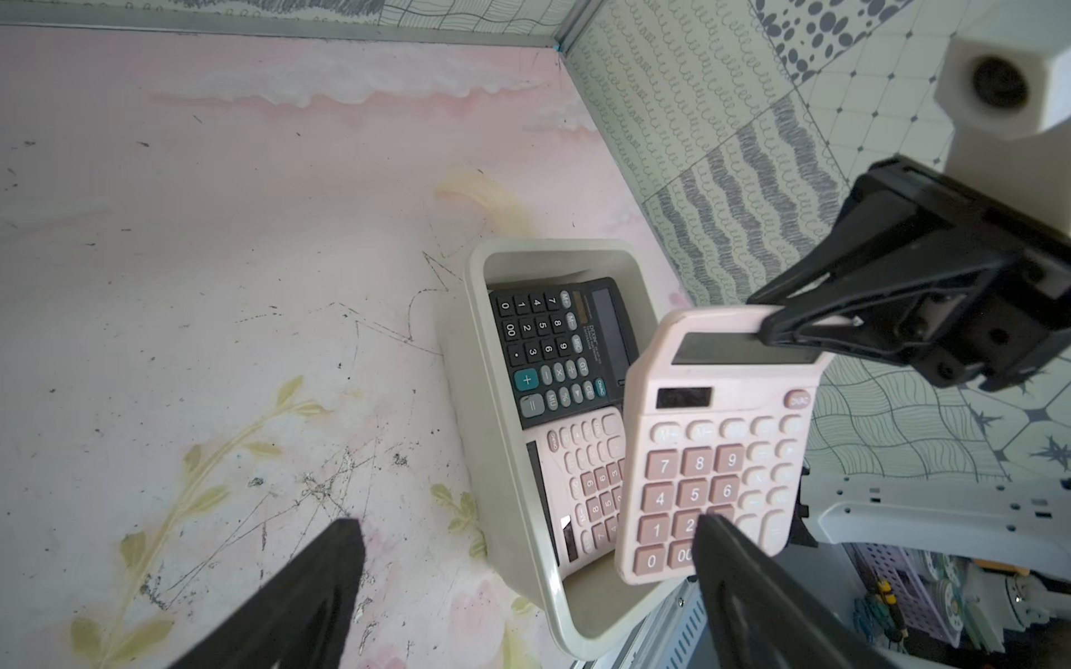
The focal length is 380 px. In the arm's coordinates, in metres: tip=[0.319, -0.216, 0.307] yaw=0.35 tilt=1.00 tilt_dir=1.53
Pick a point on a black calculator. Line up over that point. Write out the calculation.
Black calculator: pixel (567, 338)
Spot straight below the gripper: (358, 516)
Error right in the picture ≈ 0.148 m
Error up in the picture ≈ 0.145 m
Picture right, in the arm's axes = (cos(yaw), sin(yaw)) = (cos(0.35), sin(0.35)) = (0.939, 0.343)
Picture up, in the arm's axes = (-sin(yaw), cos(yaw)) = (-0.343, 0.939)
Move = error right × picture right + error up × picture up = 0.148 × (0.939, 0.343) + 0.145 × (-0.343, 0.939) = (0.089, 0.187) m
Target = tip + move = (0.319, -0.216) + (0.089, 0.187) = (0.408, -0.029) m
Distance to move = √(0.089² + 0.187²) = 0.207 m
Lined up before moving (within 0.02 m)? 0.207 ≥ 0.02, so no
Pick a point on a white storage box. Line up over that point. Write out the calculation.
White storage box: pixel (593, 607)
Spot straight below the gripper: (358, 516)
Error right in the picture ≈ 0.163 m
Error up in the picture ≈ -0.061 m
Picture right, in the arm's axes = (cos(yaw), sin(yaw)) = (cos(0.35), sin(0.35)) = (0.939, 0.343)
Picture up, in the arm's axes = (-sin(yaw), cos(yaw)) = (-0.343, 0.939)
Move = error right × picture right + error up × picture up = 0.163 × (0.939, 0.343) + (-0.061) × (-0.343, 0.939) = (0.174, -0.001) m
Target = tip + move = (0.319, -0.216) + (0.174, -0.001) = (0.493, -0.217) m
Distance to move = √(0.174² + (-0.001)²) = 0.174 m
Lined up before moving (within 0.02 m)? 0.174 ≥ 0.02, so no
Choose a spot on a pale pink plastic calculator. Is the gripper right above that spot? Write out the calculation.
Pale pink plastic calculator: pixel (719, 393)
Spot straight below the gripper: (358, 516)
Error right in the picture ≈ 0.127 m
Error up in the picture ≈ 0.056 m
Picture right, in the arm's axes = (cos(yaw), sin(yaw)) = (cos(0.35), sin(0.35)) = (0.939, 0.343)
Picture up, in the arm's axes = (-sin(yaw), cos(yaw)) = (-0.343, 0.939)
Move = error right × picture right + error up × picture up = 0.127 × (0.939, 0.343) + 0.056 × (-0.343, 0.939) = (0.100, 0.096) m
Target = tip + move = (0.319, -0.216) + (0.100, 0.096) = (0.419, -0.120) m
Distance to move = √(0.100² + 0.096²) = 0.139 m
Lined up (within 0.02 m)? 0.139 ≥ 0.02, so no
